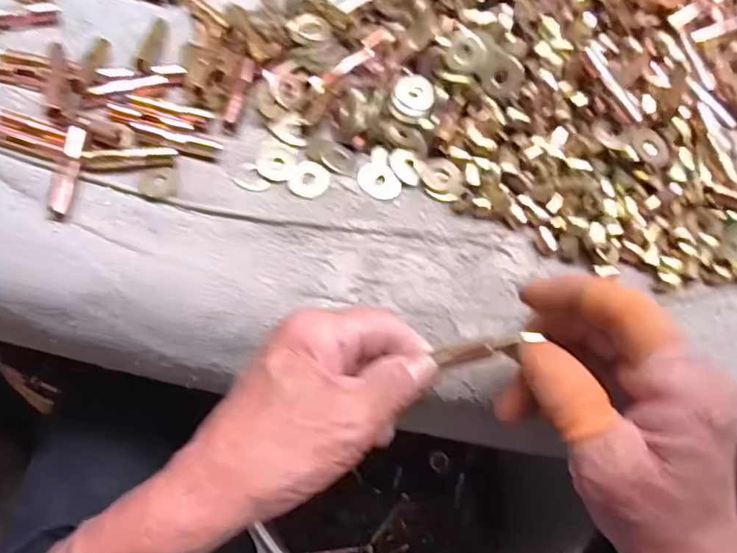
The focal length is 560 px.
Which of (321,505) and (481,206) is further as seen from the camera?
(321,505)

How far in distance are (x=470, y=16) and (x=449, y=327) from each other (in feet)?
0.623

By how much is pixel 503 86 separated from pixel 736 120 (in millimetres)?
153

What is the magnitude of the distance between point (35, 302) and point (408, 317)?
0.193 metres

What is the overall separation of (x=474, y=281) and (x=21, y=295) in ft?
0.775

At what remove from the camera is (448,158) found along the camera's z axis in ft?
1.088

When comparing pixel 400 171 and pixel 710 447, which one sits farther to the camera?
pixel 400 171

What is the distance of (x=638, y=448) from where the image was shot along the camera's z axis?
0.201m

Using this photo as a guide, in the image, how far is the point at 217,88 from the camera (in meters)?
0.328

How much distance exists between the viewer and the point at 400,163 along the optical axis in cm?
32.6

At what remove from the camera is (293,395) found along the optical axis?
8.19 inches

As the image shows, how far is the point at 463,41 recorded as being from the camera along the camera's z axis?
0.338 metres

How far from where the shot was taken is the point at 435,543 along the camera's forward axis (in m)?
0.525

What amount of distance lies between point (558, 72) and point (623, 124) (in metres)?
0.046

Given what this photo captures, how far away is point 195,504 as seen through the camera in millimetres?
193

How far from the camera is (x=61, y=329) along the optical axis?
0.283 m

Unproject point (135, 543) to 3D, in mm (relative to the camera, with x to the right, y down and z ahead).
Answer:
(-84, 96, 190)

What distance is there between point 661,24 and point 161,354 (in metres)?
0.374

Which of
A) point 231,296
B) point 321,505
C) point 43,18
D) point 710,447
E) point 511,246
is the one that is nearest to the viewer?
point 710,447

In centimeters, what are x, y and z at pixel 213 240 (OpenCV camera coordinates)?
(-8.3, -1.9, 29.5)

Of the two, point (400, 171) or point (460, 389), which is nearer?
point (460, 389)

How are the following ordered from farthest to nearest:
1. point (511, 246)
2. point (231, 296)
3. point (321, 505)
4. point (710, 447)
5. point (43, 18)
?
point (321, 505) > point (43, 18) > point (511, 246) > point (231, 296) > point (710, 447)

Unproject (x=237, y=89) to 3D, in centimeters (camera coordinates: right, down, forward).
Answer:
(-7.7, -10.8, 33.1)
